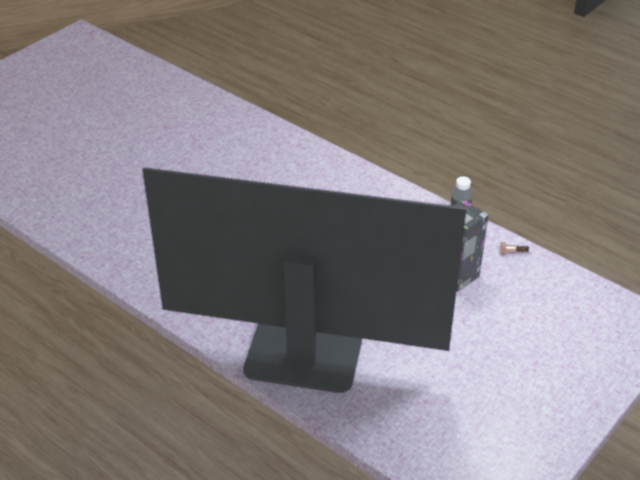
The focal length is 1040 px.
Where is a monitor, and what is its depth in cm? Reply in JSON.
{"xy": [305, 270], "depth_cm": 190.2}
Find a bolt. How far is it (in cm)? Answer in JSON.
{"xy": [512, 248], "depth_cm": 231.5}
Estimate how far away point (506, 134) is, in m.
3.813
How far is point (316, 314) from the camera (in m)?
2.011
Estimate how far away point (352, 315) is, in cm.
199.4
